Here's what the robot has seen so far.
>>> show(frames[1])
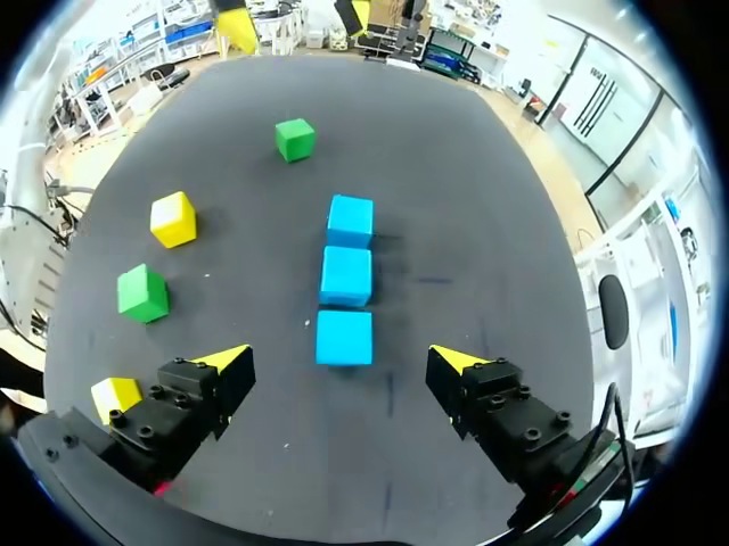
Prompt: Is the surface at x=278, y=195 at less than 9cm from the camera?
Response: no

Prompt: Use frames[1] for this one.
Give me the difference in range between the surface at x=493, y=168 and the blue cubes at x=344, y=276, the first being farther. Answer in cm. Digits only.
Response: 12.5

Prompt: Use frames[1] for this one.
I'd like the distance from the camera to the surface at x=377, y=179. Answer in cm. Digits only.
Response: 22.2

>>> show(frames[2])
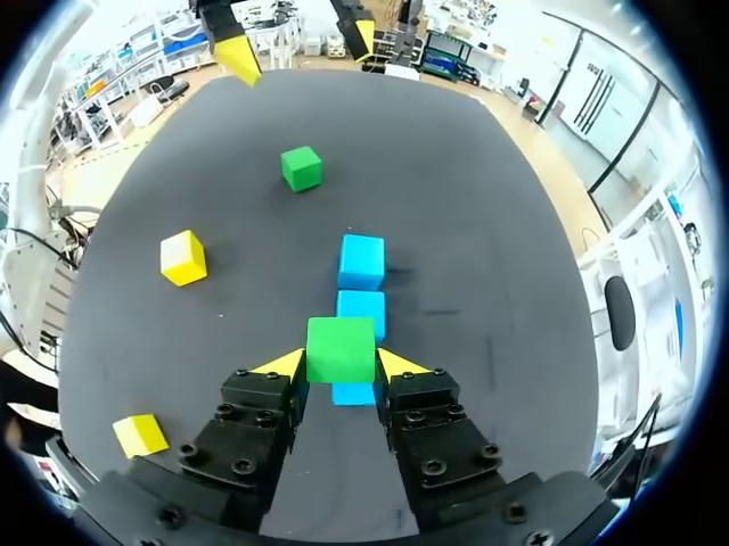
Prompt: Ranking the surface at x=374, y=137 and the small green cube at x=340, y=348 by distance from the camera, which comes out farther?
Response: surface at x=374, y=137

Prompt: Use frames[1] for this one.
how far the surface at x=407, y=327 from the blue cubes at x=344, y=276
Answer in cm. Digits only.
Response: 6.1

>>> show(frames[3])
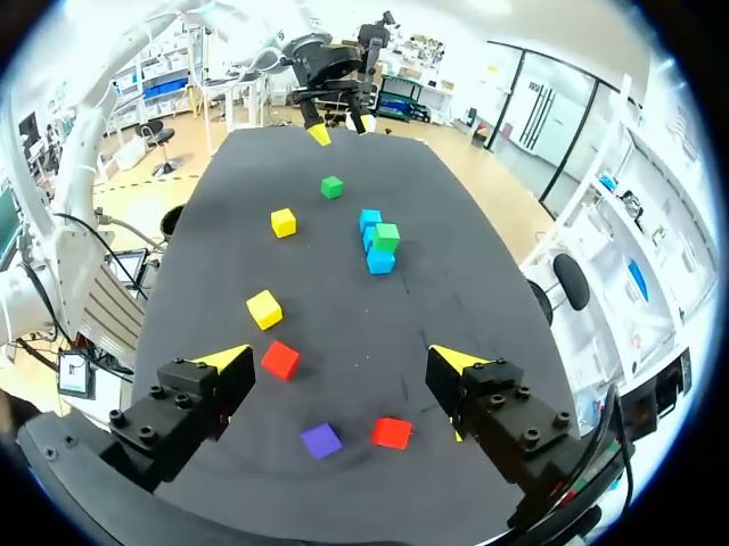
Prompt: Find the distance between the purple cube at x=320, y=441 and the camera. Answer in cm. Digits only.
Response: 17.7

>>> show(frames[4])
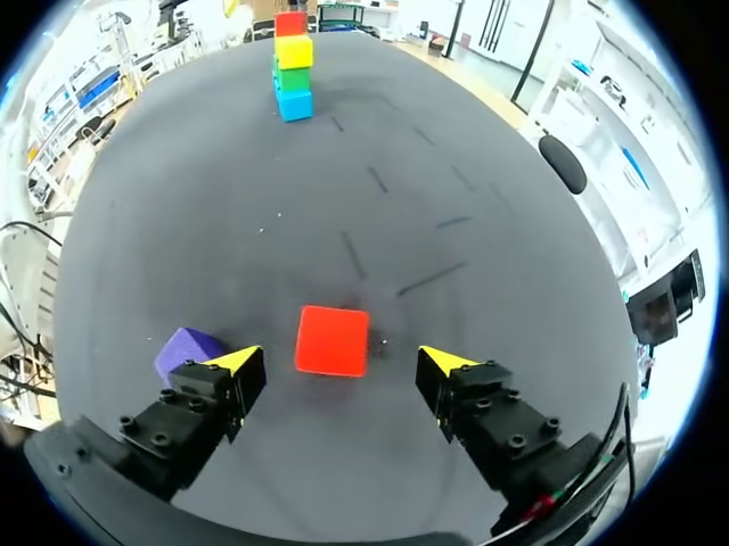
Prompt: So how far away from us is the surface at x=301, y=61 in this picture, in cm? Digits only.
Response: 16.2

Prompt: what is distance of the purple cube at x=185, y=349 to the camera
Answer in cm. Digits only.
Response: 9.2

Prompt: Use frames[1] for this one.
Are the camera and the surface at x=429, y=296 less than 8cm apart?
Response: no

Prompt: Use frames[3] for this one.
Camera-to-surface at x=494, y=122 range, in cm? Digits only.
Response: 340.9

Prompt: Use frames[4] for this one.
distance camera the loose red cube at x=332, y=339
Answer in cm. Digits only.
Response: 10.2

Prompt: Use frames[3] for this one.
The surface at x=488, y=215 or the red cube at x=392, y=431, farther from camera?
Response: surface at x=488, y=215

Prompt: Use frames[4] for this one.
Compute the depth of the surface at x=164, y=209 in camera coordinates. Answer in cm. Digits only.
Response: 16.2

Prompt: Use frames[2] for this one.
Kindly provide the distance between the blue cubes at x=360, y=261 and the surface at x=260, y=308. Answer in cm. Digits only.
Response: 8.2

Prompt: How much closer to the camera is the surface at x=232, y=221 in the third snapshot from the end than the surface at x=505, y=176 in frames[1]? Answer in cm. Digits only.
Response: 6.4

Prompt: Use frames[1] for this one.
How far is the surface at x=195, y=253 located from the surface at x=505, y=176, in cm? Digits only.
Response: 37.2

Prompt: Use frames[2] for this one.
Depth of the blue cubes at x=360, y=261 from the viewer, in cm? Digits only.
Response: 16.3

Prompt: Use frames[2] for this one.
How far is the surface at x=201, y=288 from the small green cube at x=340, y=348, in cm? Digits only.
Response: 13.9

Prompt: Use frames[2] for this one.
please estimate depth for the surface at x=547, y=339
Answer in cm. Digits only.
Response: 17.6

